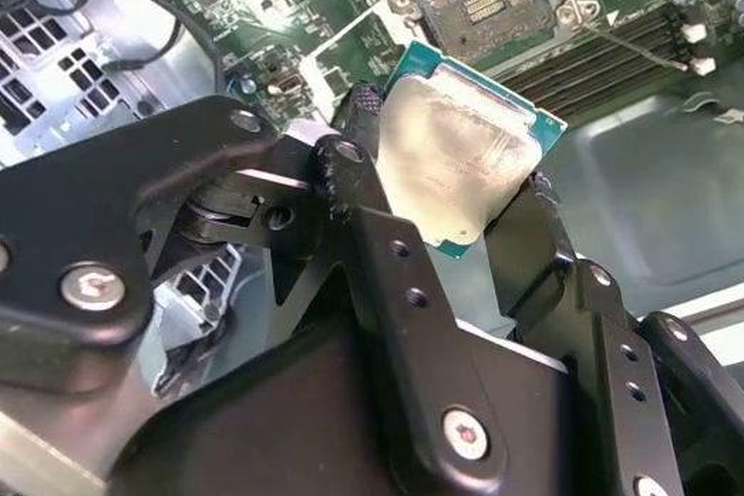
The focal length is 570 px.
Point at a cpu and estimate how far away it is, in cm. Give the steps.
Position in the image: (458, 155)
Endpoints: (384, 90), (512, 196)
Span in pixels = √((512 − 384)² + (196 − 90)²) = 166 px
True span ≈ 4.4 cm
Depth = focal length × true span ÷ span in pixels = 570 × 4.4 ÷ 166 = 15.1 cm
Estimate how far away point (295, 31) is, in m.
0.30
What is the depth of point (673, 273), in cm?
22.6
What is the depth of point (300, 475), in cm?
5.7
